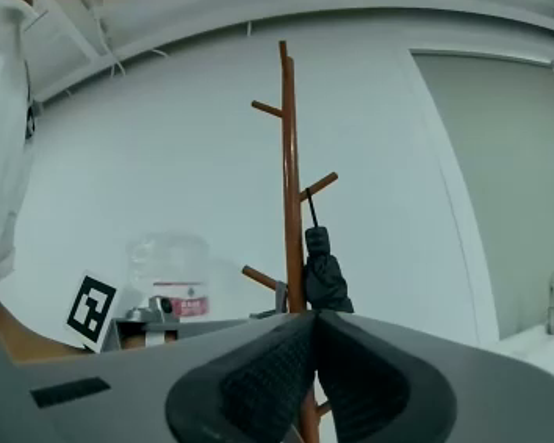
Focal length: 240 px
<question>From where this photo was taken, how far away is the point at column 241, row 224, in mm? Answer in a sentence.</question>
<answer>Looking through the camera, the point at column 241, row 224 is about 966 millimetres away.</answer>
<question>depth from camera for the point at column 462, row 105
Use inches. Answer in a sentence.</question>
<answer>The depth of the point at column 462, row 105 is 40.3 inches.</answer>
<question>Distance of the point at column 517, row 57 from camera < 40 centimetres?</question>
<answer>no</answer>
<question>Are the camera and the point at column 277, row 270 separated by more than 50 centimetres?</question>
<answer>yes</answer>
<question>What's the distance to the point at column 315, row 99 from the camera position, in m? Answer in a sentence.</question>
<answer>The camera is separated from the point at column 315, row 99 by 1.065 metres.</answer>
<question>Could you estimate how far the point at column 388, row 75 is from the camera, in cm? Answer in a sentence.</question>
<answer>The range from the camera to the point at column 388, row 75 is 101.7 centimetres.</answer>
